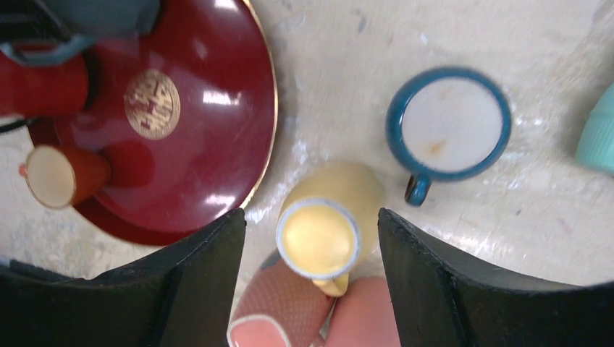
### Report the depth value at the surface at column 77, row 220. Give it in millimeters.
388 millimeters, roughly.

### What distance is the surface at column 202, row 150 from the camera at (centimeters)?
It's about 32.5 centimeters away.

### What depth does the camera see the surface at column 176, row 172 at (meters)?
Somewhere near 0.337 meters.

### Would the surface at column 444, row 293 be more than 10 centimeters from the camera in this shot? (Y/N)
N

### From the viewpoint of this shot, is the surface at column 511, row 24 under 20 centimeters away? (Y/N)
N

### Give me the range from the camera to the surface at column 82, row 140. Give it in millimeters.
The camera is 363 millimeters from the surface at column 82, row 140.

